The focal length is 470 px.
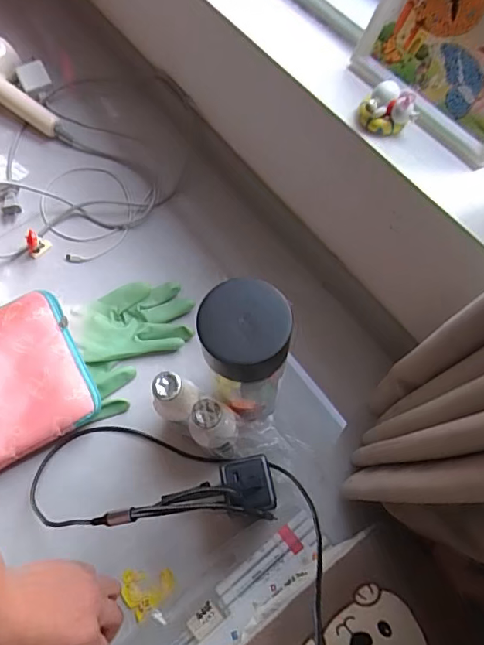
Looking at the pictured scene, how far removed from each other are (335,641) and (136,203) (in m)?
0.627

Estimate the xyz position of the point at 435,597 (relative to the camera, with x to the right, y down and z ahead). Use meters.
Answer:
(0.177, 0.252, 0.431)

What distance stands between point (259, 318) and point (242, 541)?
11.45 inches

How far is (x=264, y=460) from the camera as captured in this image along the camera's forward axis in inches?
18.63

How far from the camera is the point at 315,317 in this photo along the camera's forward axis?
0.691 m

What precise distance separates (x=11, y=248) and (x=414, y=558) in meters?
0.665

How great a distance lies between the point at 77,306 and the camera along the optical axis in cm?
67.2

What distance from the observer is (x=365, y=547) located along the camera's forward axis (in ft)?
1.590

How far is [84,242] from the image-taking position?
2.376 feet

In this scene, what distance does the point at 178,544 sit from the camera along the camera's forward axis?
0.560 metres

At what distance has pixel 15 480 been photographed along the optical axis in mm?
587

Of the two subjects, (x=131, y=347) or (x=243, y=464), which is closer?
(x=243, y=464)

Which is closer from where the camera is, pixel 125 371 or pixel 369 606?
pixel 369 606

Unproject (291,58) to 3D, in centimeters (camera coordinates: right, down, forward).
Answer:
(7.4, -39.8, 71.1)

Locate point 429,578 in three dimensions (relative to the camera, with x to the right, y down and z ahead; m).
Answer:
(0.176, 0.241, 0.443)

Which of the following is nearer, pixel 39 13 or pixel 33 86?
pixel 33 86

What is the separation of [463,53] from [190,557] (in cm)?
59.7

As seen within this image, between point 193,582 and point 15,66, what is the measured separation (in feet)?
2.884

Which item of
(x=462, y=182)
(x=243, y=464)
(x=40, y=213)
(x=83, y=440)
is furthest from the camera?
(x=40, y=213)

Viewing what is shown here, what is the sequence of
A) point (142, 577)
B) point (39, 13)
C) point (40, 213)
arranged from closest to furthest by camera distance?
point (142, 577) → point (40, 213) → point (39, 13)

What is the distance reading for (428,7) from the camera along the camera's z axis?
1.470 ft

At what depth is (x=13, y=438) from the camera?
56.2 centimetres

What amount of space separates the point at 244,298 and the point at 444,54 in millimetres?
304
